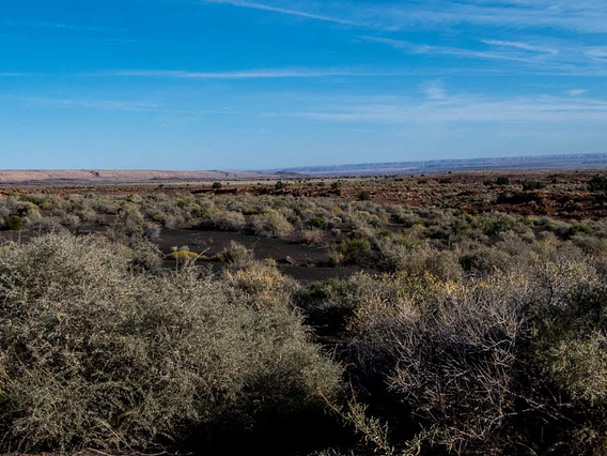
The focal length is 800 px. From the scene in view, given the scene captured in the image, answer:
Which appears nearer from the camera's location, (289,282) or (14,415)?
(14,415)

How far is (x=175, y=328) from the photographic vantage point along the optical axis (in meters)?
6.43

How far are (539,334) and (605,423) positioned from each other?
2.57 ft

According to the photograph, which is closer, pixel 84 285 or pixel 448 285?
pixel 84 285

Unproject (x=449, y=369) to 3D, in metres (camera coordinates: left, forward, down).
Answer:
(-1.03, 5.85, 1.00)

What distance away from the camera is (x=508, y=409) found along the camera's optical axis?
5.71 m

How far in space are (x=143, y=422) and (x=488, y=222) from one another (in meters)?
30.8

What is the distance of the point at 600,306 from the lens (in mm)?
6149

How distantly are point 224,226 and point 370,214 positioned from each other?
9607 millimetres

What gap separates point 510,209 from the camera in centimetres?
4736

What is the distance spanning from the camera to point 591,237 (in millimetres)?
28430

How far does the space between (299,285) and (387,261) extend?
5245mm

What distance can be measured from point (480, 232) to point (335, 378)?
2476cm

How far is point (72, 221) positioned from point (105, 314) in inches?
1077

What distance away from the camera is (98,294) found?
6.44 metres

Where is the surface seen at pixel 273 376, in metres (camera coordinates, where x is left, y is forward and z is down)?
(0.26, 6.68, 1.22)

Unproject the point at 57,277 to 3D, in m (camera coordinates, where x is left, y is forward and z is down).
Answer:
(2.04, 6.52, 0.41)

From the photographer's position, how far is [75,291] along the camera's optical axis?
6.46 meters

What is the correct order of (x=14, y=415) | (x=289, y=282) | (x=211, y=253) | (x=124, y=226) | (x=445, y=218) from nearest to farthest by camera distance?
(x=14, y=415)
(x=289, y=282)
(x=211, y=253)
(x=124, y=226)
(x=445, y=218)

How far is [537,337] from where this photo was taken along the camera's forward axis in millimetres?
5993

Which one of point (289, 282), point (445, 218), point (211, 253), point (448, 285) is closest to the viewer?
point (448, 285)

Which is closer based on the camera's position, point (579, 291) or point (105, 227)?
point (579, 291)

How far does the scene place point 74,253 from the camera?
21.9 ft
